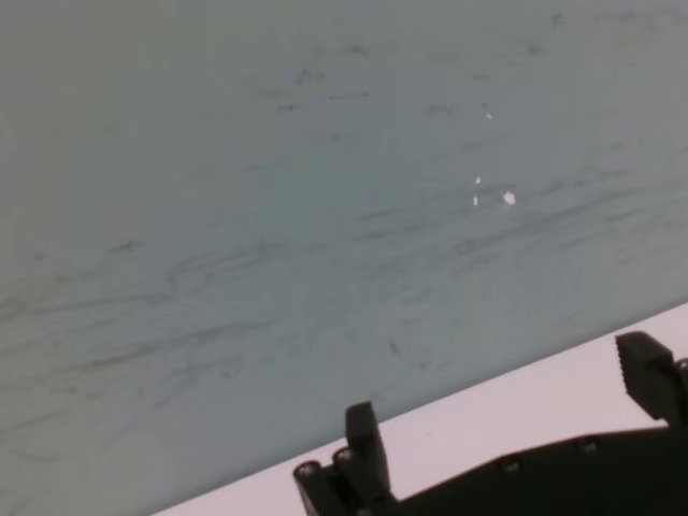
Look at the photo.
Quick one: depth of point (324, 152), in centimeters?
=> 39.7 centimeters
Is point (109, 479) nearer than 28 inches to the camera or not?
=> yes
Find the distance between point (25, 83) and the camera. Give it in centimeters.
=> 33.5 centimeters
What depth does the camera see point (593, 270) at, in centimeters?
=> 48.6 centimeters
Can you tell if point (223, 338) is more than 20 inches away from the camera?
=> no
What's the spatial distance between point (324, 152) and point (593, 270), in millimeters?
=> 229 millimeters
